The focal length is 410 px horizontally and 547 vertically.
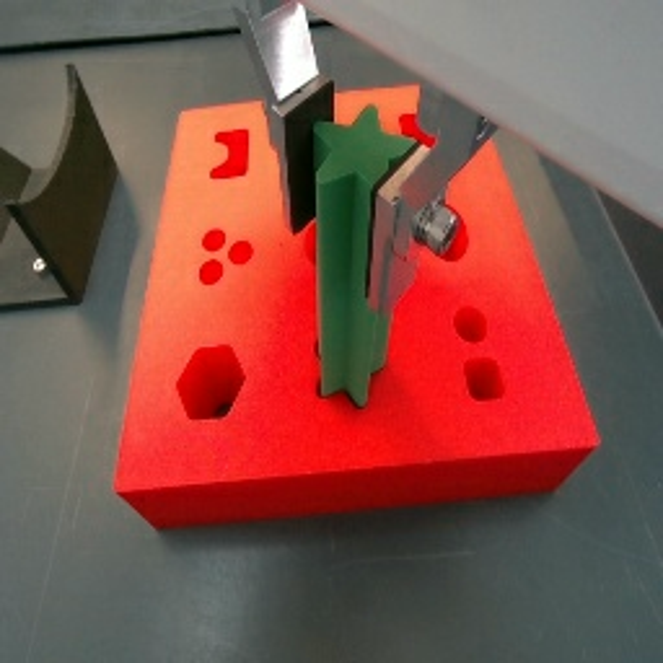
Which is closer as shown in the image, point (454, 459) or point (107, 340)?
point (454, 459)

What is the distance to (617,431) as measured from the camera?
0.789ft

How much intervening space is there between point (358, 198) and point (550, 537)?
18.1cm

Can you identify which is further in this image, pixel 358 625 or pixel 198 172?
pixel 198 172

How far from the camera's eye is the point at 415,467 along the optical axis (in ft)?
0.626

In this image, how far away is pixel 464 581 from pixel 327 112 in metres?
0.185

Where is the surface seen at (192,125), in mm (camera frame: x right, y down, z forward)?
(-101, -119, 309)

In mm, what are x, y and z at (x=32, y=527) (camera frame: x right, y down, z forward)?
(-169, 85, 232)

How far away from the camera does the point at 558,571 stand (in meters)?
0.210

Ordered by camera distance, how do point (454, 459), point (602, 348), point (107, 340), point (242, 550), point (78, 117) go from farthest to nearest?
1. point (78, 117)
2. point (107, 340)
3. point (602, 348)
4. point (242, 550)
5. point (454, 459)

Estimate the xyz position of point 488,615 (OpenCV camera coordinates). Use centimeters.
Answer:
(8.3, 10.8, 20.3)

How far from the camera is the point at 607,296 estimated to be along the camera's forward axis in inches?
11.15

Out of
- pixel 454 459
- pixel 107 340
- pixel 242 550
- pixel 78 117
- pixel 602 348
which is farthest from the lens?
pixel 78 117

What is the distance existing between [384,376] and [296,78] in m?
0.115

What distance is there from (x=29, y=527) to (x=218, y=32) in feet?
1.385

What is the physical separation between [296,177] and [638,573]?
22.8 cm

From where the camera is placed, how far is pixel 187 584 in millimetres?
215

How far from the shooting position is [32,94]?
0.429 m

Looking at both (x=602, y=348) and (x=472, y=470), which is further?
(x=602, y=348)

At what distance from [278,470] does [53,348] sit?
201 millimetres

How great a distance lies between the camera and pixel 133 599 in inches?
8.38

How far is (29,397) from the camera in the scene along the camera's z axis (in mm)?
269

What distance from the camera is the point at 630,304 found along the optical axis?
0.916 ft
